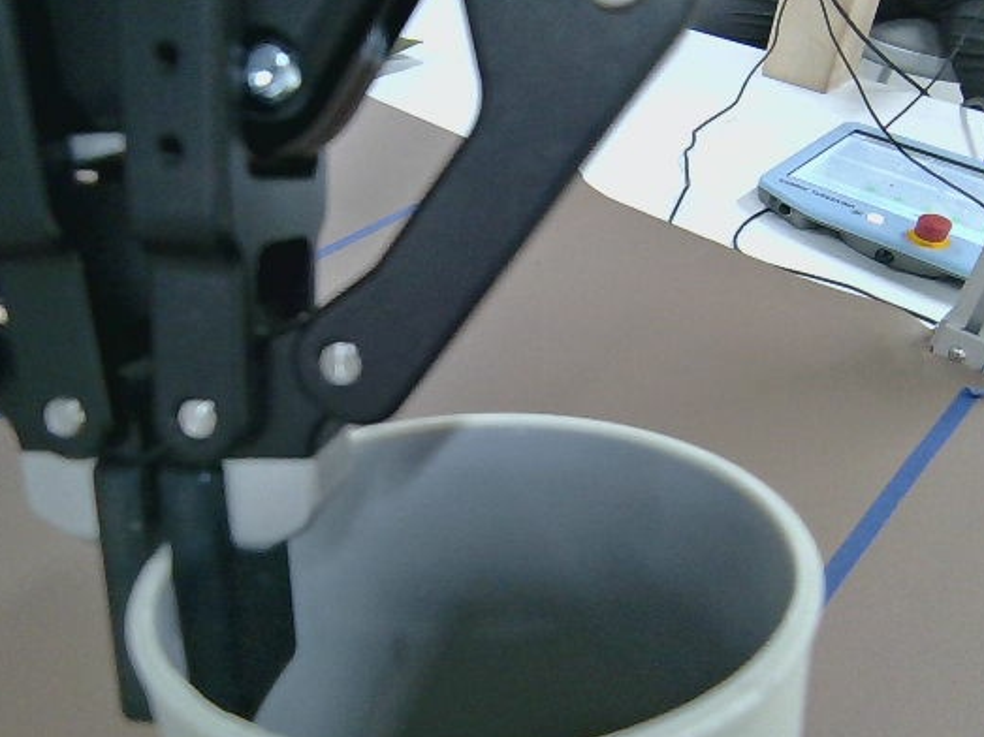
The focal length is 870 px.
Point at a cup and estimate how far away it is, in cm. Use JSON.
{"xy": [557, 611], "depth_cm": 15.2}
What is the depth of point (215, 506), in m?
0.116
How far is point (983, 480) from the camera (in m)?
0.472
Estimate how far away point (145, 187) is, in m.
0.098
